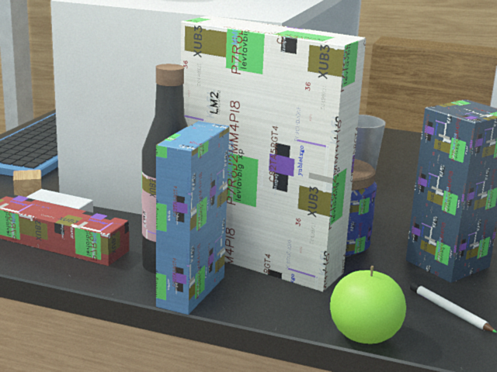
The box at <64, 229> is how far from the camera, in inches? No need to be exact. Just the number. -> 36
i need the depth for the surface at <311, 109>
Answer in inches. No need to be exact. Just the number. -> 32
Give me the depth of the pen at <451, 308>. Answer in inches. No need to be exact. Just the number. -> 33
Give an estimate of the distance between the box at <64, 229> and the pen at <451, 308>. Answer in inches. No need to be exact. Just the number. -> 17
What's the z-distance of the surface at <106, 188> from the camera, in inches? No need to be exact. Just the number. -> 41
